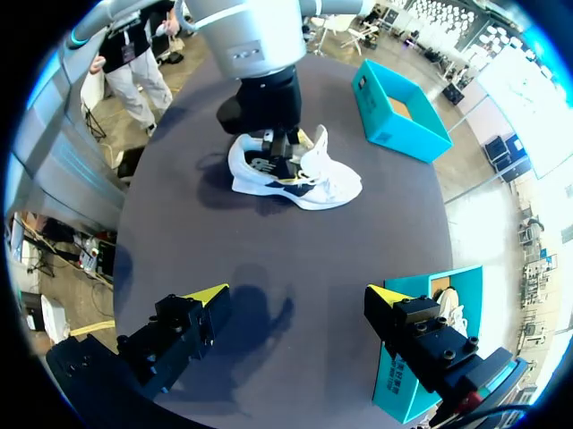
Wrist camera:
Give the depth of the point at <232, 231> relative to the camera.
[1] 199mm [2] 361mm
[2]
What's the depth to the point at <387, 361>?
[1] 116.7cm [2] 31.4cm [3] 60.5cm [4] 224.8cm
[2]
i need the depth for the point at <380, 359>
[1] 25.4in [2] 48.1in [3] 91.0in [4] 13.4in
[4]
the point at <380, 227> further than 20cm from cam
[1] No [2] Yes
[2]
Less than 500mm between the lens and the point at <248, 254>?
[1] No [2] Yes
[2]
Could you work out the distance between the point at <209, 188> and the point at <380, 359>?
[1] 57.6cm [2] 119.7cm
[1]
